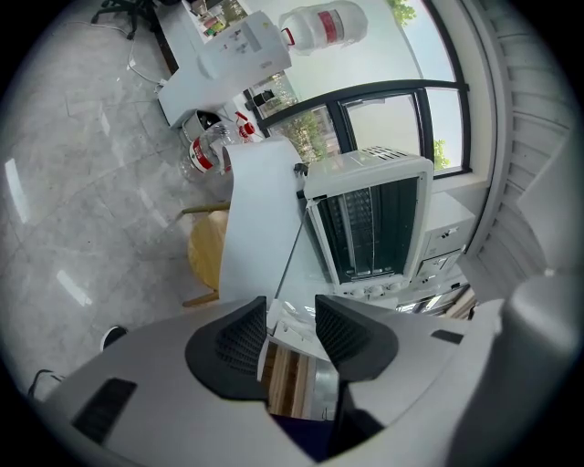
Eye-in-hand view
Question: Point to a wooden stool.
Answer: (209, 251)

